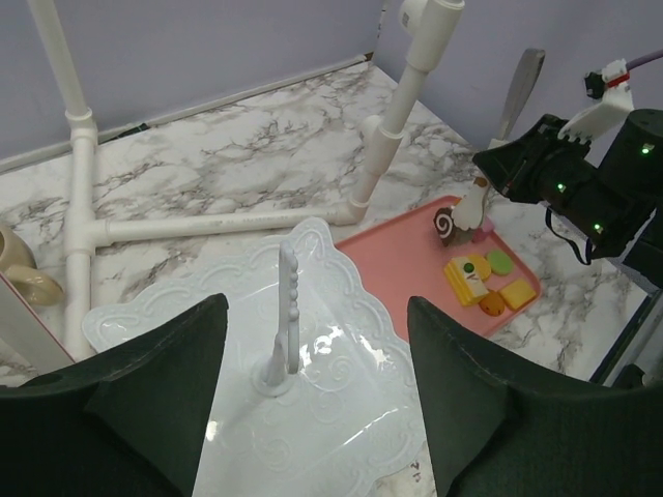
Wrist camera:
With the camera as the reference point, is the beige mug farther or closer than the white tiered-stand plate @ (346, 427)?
farther
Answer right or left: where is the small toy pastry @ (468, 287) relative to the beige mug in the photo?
right
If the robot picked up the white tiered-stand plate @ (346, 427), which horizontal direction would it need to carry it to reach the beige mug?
left
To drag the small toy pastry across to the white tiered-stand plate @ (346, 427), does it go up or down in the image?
down
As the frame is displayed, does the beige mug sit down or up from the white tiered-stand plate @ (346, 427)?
up
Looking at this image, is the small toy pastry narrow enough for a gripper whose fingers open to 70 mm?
yes
